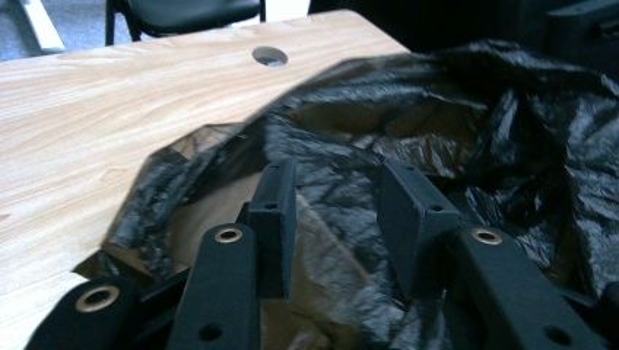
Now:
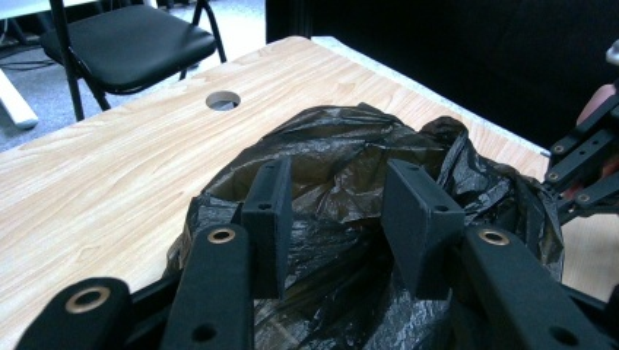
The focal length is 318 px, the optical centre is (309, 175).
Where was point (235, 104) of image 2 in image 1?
[282, 62]
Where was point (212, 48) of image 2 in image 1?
[255, 12]
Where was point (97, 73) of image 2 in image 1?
[137, 10]
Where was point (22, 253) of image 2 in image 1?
[47, 158]
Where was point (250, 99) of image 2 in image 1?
[297, 61]
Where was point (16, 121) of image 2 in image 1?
[42, 46]
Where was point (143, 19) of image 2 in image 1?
out of view
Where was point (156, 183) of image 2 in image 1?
[193, 120]
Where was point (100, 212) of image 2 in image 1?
[131, 136]
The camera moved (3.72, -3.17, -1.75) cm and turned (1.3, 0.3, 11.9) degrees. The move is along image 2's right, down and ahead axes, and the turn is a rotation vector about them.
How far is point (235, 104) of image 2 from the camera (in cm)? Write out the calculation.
Same point in image 1: (282, 62)
Lens distortion: small
Without the rotation = (282, 62) rotated by (-1.3, -0.3, -11.9) degrees = (259, 78)
Shift in y = 78 − 104 = -26 px
Pixels from centre = 78 − 175 = -97 px
Depth = (focal length × move down − pixels from centre × move ahead) ÷ shift = (318 × (-3.17) − (-97) × (-1.75)) ÷ (-26) = (-1008.06 − 169.75) ÷ (-26) = -1177.81 ÷ (-26) = 45.3 cm
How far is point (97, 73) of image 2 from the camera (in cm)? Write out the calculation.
Same point in image 1: (137, 10)
Lens distortion: small
Without the rotation = (137, 10) rotated by (-1.3, -0.3, -11.9) degrees = (107, 57)
Shift in y = 57 − 73 = -16 px
Pixels from centre = 57 − 175 = -118 px
Depth = (focal length × move down − pixels from centre × move ahead) ÷ shift = (318 × (-3.17) − (-118) × (-1.75)) ÷ (-16) = (-1008.06 − 206.5) ÷ (-16) = -1214.56 ÷ (-16) = 75.9 cm
